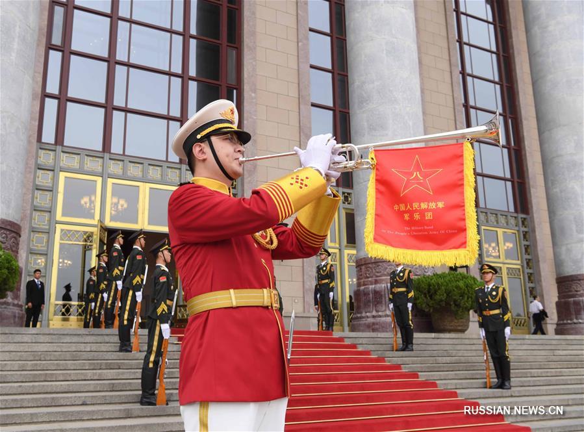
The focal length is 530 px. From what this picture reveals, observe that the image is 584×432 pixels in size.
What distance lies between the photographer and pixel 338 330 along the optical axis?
618 inches

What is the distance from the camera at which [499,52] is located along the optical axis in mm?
21281

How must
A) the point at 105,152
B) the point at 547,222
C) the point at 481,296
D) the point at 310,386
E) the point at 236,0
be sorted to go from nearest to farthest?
the point at 310,386, the point at 481,296, the point at 105,152, the point at 236,0, the point at 547,222

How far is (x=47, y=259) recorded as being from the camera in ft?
41.7

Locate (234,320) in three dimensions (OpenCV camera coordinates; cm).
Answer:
(-24, 43, 216)

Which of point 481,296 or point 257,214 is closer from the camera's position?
point 257,214

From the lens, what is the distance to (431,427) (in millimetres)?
6574

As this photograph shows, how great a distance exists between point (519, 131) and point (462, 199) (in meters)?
18.8

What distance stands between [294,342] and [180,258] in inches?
306

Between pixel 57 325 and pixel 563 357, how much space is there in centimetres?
1138

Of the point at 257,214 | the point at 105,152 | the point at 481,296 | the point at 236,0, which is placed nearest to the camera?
the point at 257,214

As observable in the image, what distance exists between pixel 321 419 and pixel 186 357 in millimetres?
4604

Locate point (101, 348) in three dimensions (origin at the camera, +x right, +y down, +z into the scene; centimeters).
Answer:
(-287, 199, 798)

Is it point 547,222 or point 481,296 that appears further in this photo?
point 547,222

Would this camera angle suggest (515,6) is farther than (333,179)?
Yes

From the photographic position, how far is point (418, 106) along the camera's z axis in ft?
41.9

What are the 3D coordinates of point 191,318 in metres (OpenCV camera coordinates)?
(-0.43, 0.44, 2.26)

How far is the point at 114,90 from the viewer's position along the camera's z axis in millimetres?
14625

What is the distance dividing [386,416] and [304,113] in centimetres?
1118

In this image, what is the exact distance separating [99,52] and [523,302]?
16.0 meters

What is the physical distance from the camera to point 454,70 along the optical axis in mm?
19359

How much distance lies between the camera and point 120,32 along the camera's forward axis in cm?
1504

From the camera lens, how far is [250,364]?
211cm
